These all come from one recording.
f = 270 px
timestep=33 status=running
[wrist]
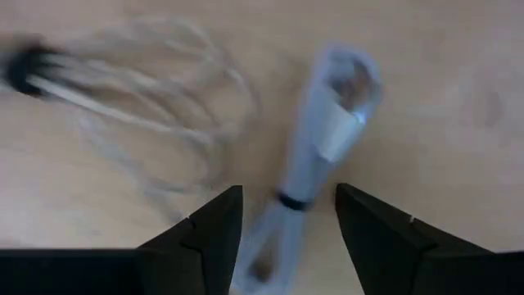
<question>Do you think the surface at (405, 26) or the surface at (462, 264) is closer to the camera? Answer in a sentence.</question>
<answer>That's the surface at (462, 264).</answer>
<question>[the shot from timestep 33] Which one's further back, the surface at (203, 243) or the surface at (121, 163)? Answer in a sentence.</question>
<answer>The surface at (121, 163) is farther.</answer>
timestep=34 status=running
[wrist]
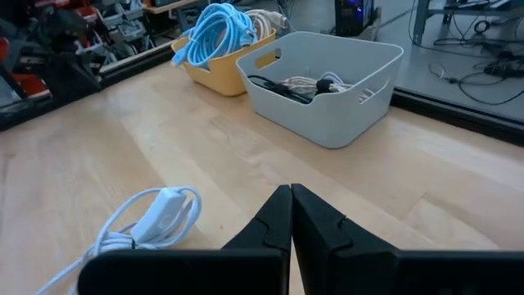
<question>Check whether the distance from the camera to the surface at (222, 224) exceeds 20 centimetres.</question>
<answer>Yes</answer>
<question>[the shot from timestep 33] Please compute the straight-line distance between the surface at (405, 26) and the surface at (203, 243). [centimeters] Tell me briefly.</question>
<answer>Looks like 10.4 centimetres.</answer>
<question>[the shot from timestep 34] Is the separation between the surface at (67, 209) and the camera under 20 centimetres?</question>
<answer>No</answer>
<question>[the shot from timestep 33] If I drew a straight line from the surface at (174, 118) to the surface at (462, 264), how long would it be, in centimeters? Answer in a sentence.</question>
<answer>It comes to 10.6 centimetres.</answer>
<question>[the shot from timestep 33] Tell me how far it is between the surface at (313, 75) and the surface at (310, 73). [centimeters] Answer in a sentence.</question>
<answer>That's roughly 0.2 centimetres.</answer>
